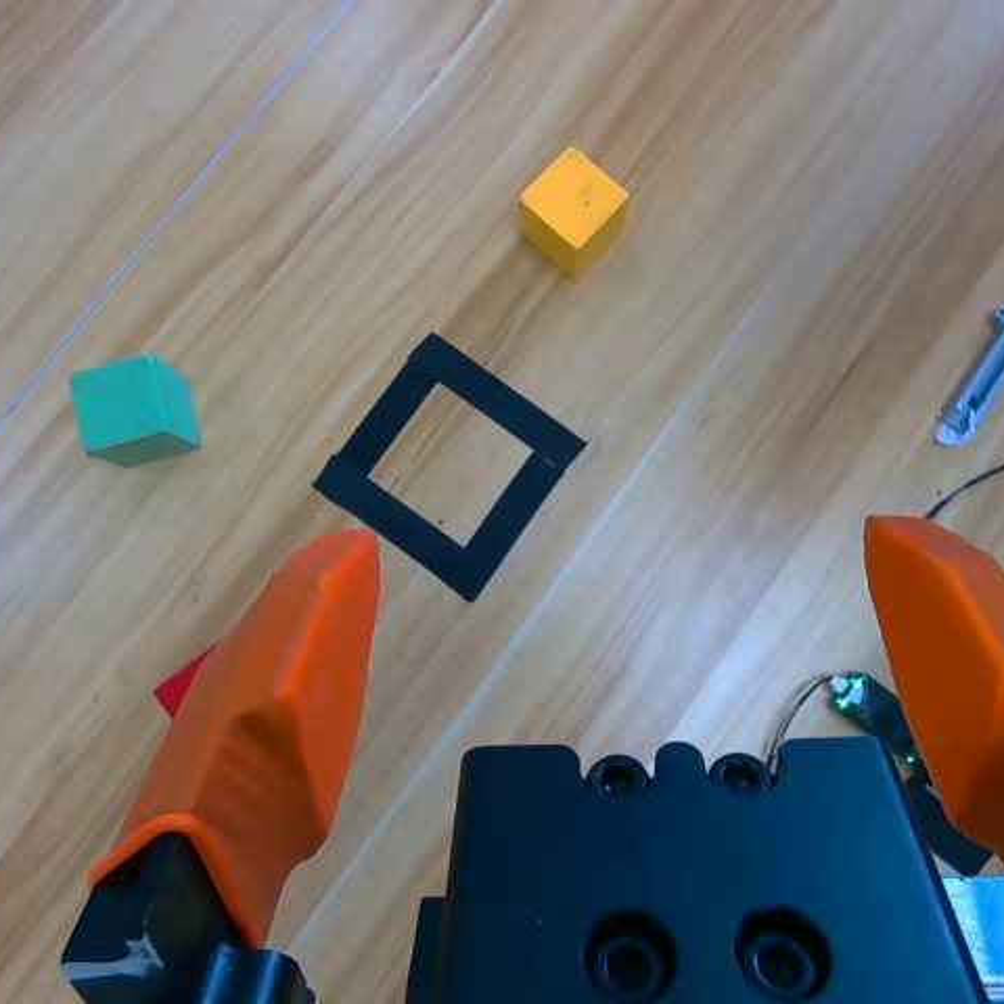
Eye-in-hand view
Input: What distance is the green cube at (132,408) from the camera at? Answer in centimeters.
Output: 38.7
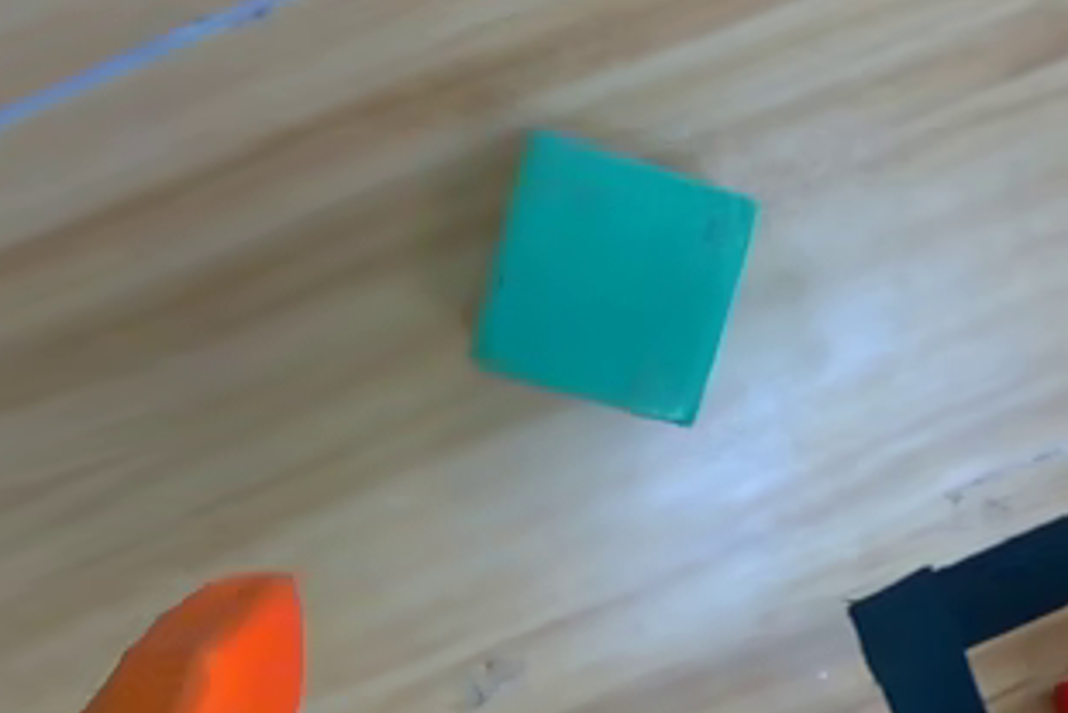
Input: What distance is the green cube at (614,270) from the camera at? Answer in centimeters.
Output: 22.5
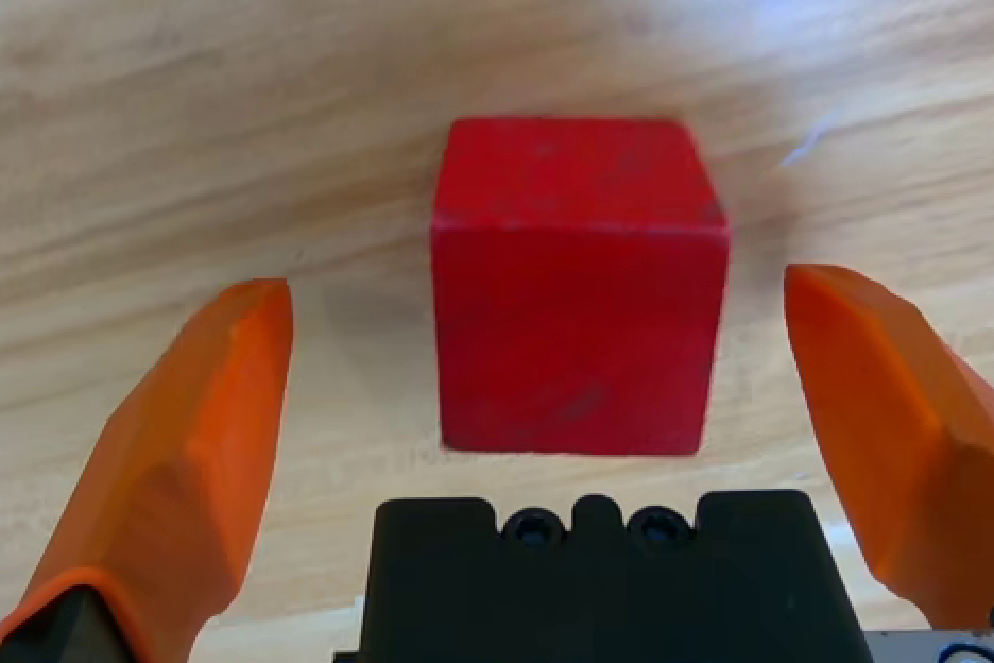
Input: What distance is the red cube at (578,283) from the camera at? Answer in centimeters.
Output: 11.1
